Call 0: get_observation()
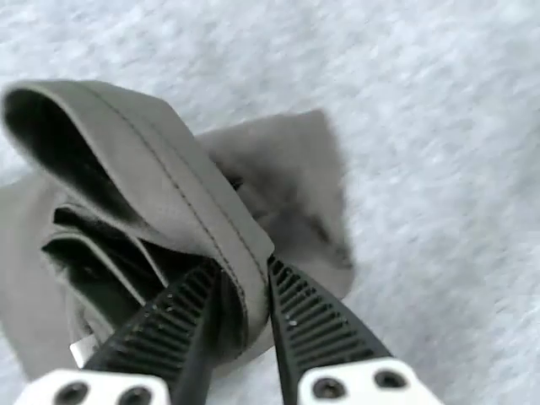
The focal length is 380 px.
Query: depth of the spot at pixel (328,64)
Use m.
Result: The camera is 0.251 m from the spot at pixel (328,64).
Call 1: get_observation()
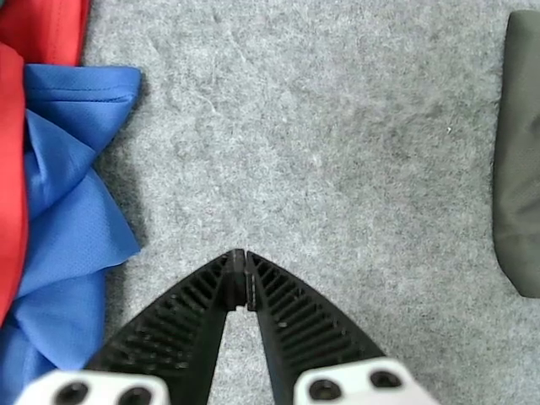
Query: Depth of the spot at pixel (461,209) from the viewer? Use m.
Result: Maybe 0.223 m.
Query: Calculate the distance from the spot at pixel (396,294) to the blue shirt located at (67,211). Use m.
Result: Close to 0.185 m.
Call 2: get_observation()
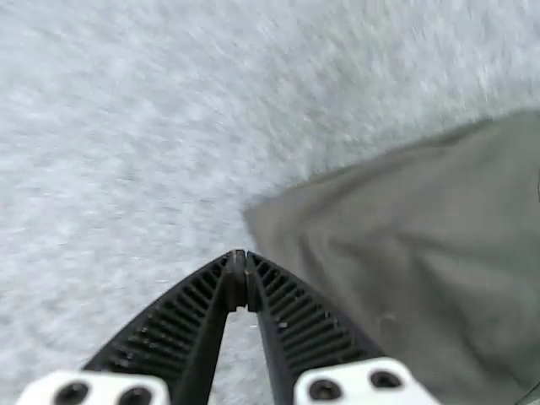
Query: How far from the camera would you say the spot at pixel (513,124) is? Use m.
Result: That's 0.236 m.
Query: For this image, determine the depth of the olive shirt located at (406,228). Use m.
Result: Around 0.229 m.
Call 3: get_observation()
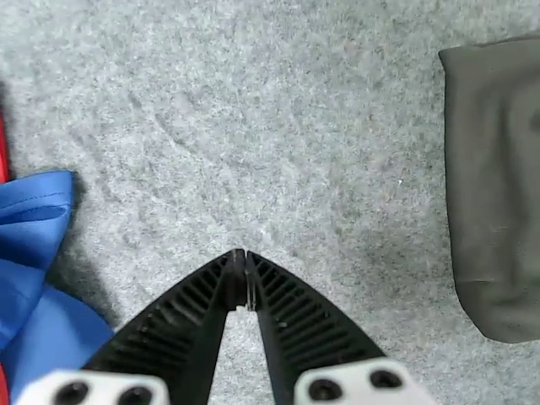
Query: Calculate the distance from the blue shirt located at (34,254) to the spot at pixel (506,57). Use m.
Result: Estimated: 0.264 m.
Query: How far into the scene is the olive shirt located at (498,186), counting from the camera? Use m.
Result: Around 0.210 m.
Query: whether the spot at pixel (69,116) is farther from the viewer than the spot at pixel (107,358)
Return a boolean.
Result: True
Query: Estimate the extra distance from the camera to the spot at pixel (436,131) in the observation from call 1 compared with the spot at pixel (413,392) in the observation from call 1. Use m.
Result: About 0.148 m further away.
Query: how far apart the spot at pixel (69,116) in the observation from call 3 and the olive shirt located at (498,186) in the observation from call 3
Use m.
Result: 0.232 m or so.
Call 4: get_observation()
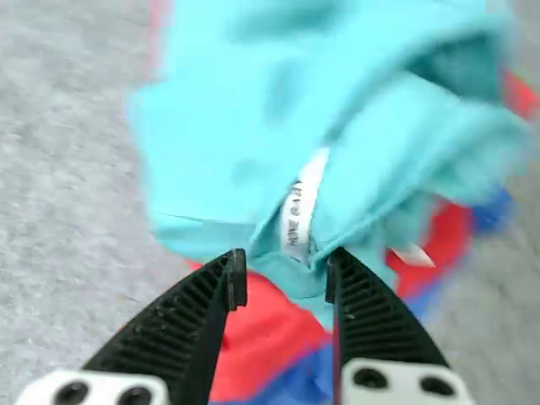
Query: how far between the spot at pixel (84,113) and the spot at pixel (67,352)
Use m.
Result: Best guess: 0.166 m.
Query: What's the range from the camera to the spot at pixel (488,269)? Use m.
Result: That's 0.234 m.
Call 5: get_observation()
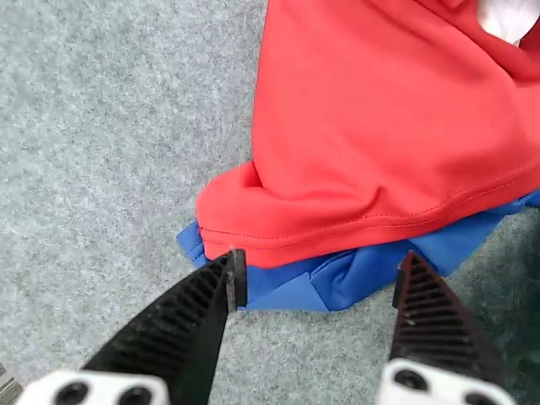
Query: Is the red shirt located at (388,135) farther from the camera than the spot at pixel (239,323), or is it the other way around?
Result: The spot at pixel (239,323) lies farther out.
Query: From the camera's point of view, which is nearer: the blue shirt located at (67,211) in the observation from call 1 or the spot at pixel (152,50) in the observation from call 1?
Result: Looks like the blue shirt located at (67,211) in the observation from call 1.
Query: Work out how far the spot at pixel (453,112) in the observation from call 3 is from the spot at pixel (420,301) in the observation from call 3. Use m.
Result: Close to 0.111 m.
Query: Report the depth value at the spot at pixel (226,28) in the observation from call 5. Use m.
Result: About 0.234 m.
